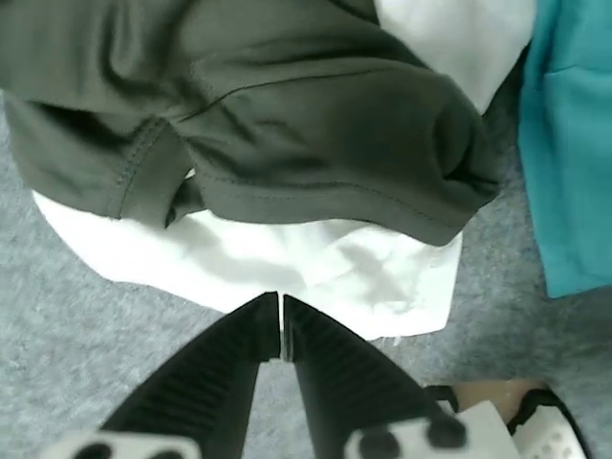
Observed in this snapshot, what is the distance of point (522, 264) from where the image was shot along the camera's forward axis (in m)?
0.210

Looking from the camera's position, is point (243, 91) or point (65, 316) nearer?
point (243, 91)

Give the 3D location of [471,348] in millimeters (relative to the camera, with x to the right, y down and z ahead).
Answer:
(86, 60, 221)

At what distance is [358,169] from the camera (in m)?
0.154

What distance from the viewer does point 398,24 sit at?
0.543 ft

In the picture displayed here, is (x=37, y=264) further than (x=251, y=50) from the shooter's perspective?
Yes

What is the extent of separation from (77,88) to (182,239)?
0.216ft

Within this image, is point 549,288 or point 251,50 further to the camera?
point 549,288

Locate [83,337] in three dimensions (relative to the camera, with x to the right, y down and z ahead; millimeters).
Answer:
(-122, 59, 240)

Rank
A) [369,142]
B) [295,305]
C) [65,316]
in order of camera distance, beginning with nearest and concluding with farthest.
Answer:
[295,305]
[369,142]
[65,316]

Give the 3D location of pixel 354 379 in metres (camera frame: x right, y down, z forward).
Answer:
(0.011, 0.032, 0.093)

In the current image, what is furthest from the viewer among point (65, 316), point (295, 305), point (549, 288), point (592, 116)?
point (65, 316)

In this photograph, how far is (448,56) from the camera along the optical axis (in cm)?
17.6

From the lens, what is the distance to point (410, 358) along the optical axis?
0.223 meters

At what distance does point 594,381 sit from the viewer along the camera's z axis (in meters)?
0.224

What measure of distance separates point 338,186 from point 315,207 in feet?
0.043

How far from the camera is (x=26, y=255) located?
228 mm

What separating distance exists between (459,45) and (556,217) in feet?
0.298

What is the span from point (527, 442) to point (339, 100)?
201mm

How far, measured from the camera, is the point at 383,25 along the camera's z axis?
16.4 cm

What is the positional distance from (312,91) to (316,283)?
0.077 m

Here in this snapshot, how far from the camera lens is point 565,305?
0.214 m

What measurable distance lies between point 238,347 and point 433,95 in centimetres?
9.8
